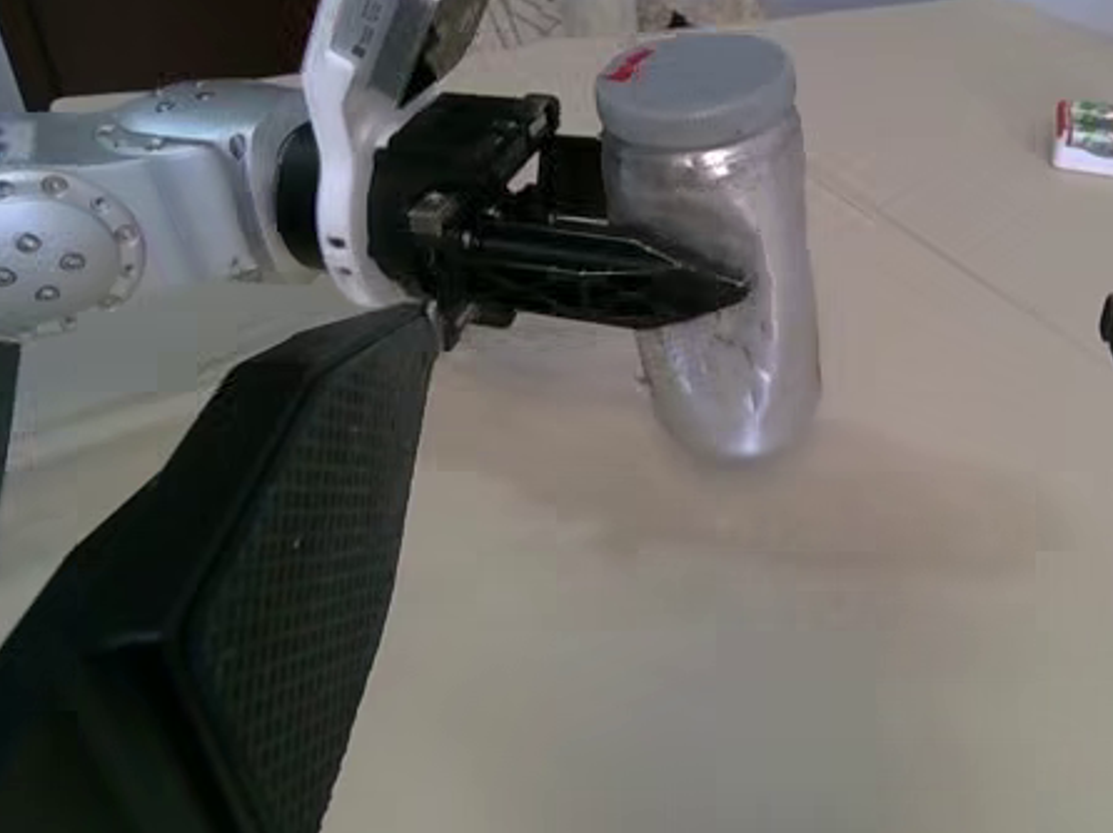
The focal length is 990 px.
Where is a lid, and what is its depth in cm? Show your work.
Position in the image: (692, 91)
Opposite edges: (597, 91), (794, 91)
Span in pixels = 794 − 597 = 197 px
Actual span ≈ 5.1 cm
Distance = focal length × actual span / span in pixels = 990 × 5.1 / 197 = 25.6 cm
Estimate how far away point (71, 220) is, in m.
0.26
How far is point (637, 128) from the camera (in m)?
0.25
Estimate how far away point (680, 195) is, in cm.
25.5
